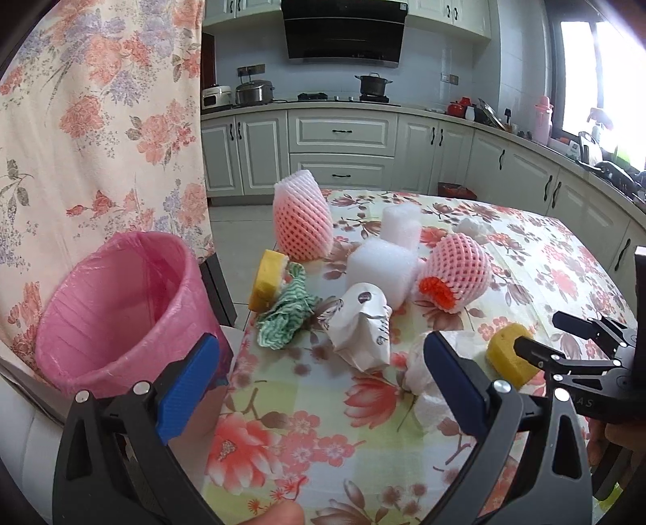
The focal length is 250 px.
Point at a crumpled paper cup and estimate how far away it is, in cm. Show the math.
Position in the image: (363, 327)
Endpoints: (332, 344), (391, 313)
Span in the image = sqrt((391 - 332)^2 + (344 - 313)^2) = 67 px
Real span ≈ 6.0 cm
Distance from the camera = focal length * real span / span in the image = 250 * 6.0 / 67 = 22.4 cm
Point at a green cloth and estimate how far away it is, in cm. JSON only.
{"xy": [286, 319], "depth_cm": 24.1}
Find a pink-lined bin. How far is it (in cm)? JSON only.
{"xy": [121, 311], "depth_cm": 30.1}
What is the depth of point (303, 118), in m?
1.447
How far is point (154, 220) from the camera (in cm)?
43.3
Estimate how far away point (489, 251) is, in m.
0.364
